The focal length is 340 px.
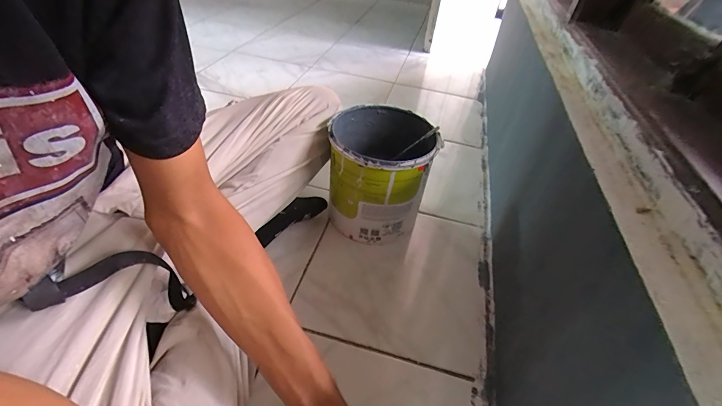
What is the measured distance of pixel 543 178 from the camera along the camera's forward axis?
802mm

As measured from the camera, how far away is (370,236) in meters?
0.61

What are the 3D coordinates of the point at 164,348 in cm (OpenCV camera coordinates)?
(-22.4, 16.7, 38.7)

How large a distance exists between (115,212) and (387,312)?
387mm

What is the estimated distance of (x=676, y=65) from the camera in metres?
0.41

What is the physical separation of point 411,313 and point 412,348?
5.7 cm

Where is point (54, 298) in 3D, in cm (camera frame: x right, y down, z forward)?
(-29.1, 9.1, 32.2)

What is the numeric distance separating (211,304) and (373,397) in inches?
10.05

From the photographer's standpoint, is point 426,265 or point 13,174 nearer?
point 13,174

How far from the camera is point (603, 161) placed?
35.5cm

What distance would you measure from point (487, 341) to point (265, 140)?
45.7cm

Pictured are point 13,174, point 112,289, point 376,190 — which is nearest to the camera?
point 13,174

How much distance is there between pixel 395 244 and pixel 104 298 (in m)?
0.42

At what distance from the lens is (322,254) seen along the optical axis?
1.968ft

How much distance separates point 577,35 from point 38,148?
2.475 ft

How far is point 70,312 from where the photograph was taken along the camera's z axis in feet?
1.11

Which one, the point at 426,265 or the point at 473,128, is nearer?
the point at 426,265

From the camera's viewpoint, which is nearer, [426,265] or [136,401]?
[136,401]

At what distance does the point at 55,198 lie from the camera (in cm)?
27.3

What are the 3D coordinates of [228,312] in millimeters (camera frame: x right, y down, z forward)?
(-127, 105, 325)

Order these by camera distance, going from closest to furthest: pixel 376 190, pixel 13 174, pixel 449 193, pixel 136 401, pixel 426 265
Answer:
pixel 13 174
pixel 136 401
pixel 376 190
pixel 426 265
pixel 449 193

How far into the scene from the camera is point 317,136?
0.58m

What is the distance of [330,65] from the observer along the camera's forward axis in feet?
4.24
